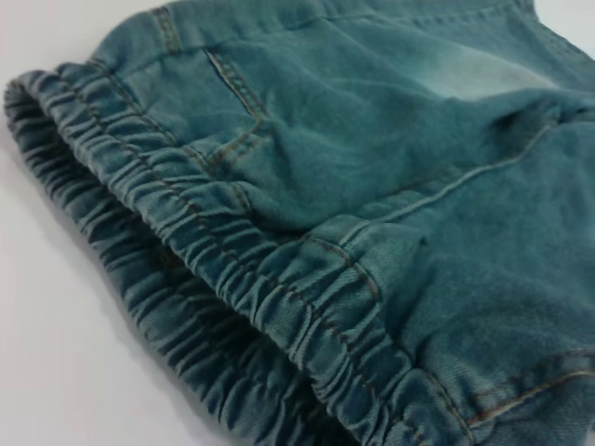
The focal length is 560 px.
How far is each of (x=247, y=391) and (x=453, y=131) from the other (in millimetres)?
179

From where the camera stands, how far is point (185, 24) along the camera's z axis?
0.899 ft

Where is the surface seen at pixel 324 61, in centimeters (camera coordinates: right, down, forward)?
(1.9, -9.5, 32.7)

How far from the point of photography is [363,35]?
1.236 feet

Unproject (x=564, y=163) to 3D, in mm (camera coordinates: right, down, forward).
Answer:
(149, -34, 311)

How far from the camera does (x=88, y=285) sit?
19.7cm

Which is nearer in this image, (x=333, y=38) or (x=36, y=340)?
(x=36, y=340)

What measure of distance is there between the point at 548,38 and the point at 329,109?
33.9 cm

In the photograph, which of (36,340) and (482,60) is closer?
(36,340)

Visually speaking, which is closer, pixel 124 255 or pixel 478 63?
pixel 124 255

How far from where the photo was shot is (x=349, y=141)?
268 mm

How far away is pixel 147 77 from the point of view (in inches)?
9.67

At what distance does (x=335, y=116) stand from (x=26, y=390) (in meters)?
0.181

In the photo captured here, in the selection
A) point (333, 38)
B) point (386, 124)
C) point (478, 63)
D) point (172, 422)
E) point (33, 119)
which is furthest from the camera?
point (478, 63)

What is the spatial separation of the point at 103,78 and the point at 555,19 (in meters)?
0.520

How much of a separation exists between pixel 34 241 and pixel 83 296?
29 millimetres

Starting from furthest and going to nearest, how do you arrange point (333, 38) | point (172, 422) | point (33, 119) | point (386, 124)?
point (333, 38)
point (386, 124)
point (33, 119)
point (172, 422)

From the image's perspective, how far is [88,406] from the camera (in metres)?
0.171

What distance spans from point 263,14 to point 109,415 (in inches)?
9.39

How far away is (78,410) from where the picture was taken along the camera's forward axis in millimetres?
169

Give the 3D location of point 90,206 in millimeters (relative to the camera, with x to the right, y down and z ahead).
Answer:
(-73, -7, 208)

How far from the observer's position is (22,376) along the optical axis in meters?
0.171

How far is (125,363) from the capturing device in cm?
18.3
